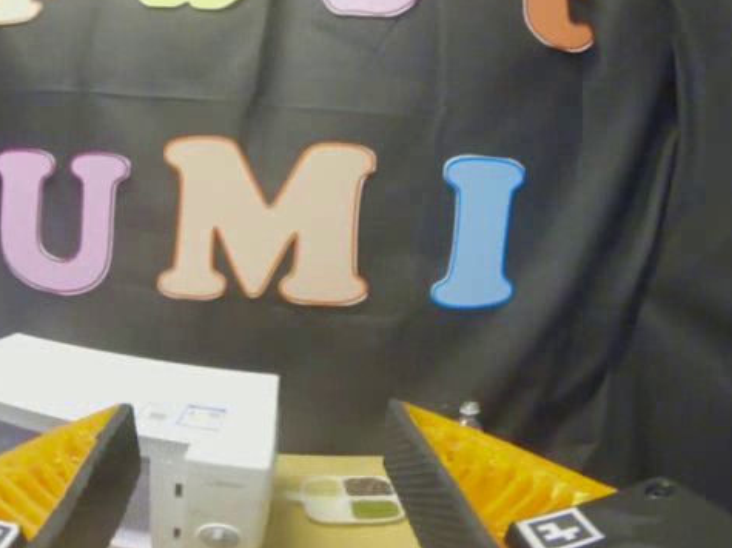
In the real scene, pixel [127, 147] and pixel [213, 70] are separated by 0.229 m, point to point.
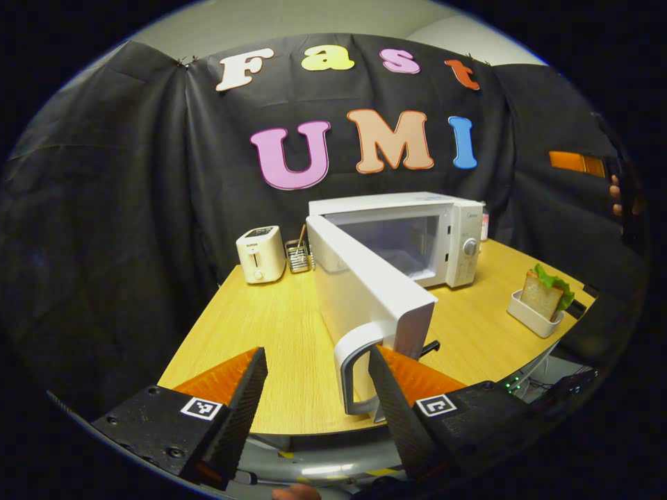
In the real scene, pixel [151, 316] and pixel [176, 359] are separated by 0.266 m, point to point.
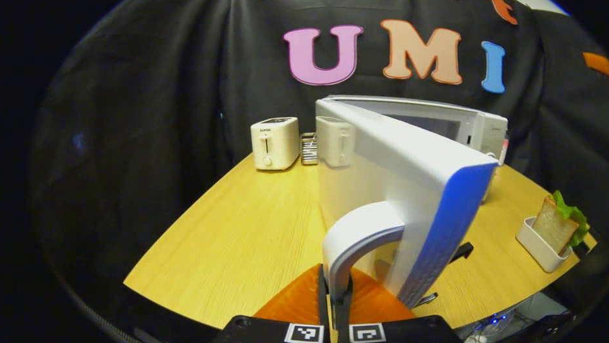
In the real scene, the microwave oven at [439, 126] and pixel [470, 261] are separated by 0.299 m, point to point.
